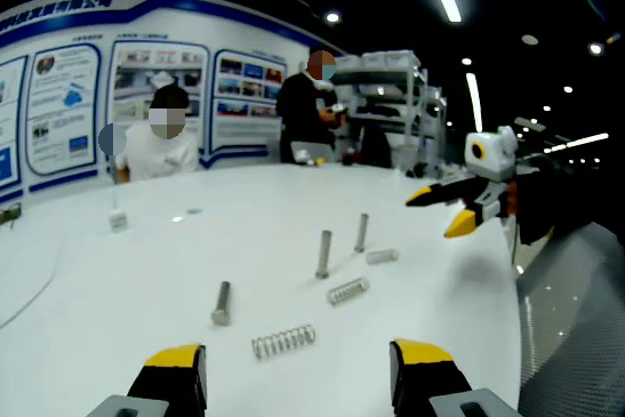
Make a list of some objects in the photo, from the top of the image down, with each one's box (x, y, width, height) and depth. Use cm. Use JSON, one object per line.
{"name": "metal bolt", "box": [354, 214, 15, 38], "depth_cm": 35.7}
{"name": "metal bolt", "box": [315, 231, 16, 48], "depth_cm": 28.4}
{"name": "metal spring", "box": [366, 249, 34, 16], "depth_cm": 33.1}
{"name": "metal spring", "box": [327, 278, 42, 27], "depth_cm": 24.1}
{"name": "metal bolt", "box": [211, 281, 20, 45], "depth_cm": 20.1}
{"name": "metal spring", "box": [251, 324, 65, 36], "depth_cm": 19.0}

